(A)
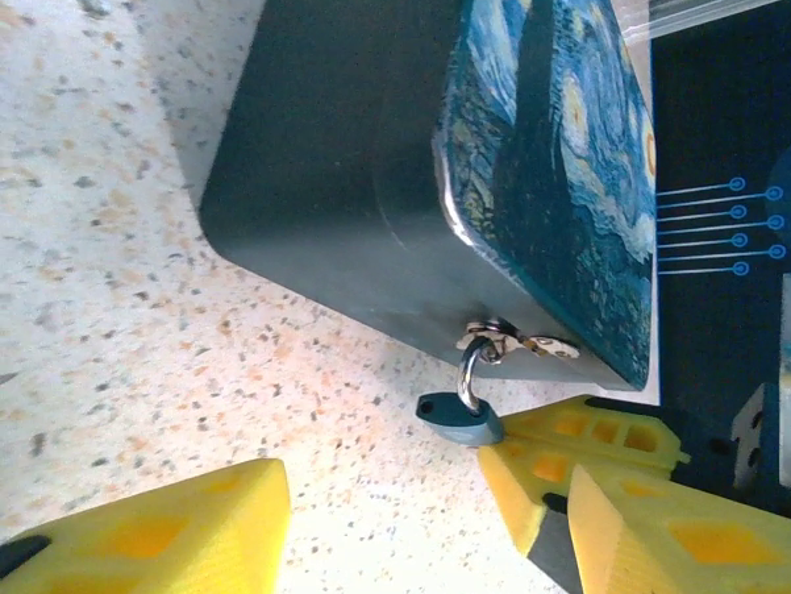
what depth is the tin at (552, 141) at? Looks like 126 mm.
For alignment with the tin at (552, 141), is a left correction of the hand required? No.
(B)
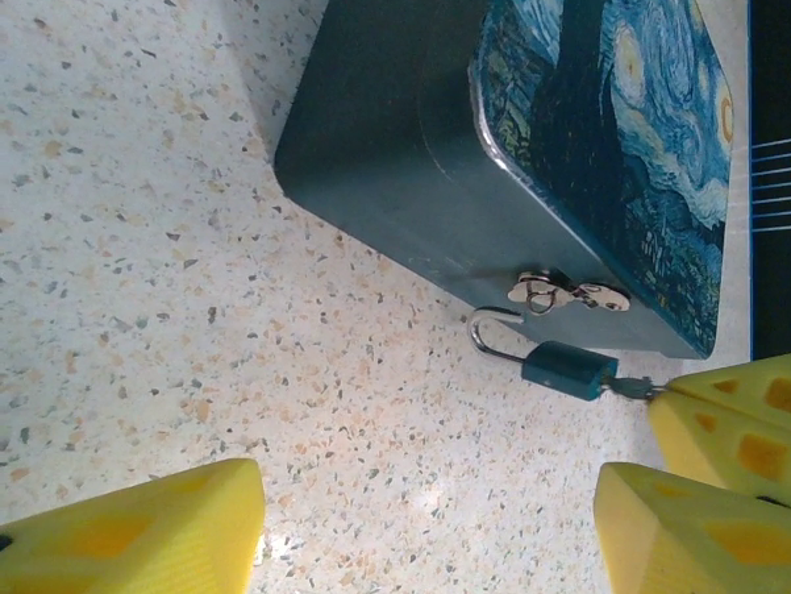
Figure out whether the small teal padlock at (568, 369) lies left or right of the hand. Right, I think.
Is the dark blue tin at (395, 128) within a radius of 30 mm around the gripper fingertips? No.
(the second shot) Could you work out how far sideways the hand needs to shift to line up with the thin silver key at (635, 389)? Should be 63 mm right.
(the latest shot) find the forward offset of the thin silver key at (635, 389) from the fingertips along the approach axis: Approximately 61 mm.
